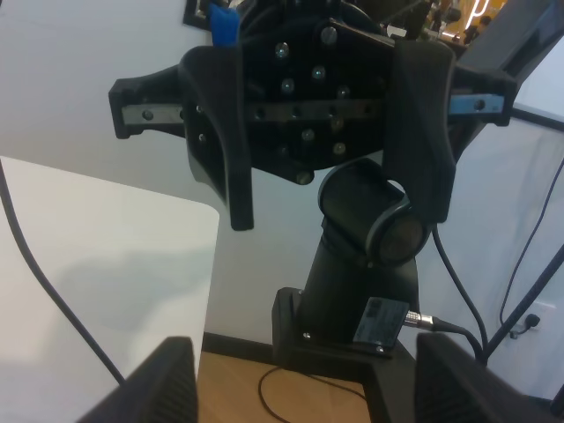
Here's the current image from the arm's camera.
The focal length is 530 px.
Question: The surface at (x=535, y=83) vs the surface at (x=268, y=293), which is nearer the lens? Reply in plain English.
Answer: The surface at (x=535, y=83).

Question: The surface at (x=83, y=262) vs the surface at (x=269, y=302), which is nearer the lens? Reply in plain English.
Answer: The surface at (x=83, y=262).

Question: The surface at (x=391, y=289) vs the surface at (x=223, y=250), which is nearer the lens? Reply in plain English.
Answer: The surface at (x=391, y=289).

